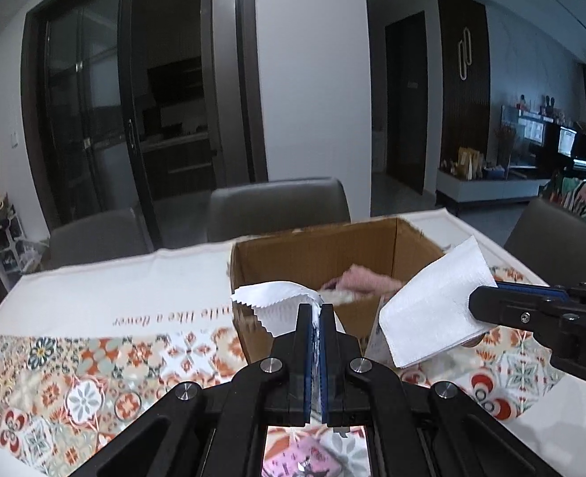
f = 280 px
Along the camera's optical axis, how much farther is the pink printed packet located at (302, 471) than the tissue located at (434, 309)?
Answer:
approximately 5.1 cm
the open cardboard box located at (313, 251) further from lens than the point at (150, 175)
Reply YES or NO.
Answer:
NO
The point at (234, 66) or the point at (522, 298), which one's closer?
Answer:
the point at (522, 298)
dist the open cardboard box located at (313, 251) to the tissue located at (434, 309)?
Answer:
approximately 23.7 cm
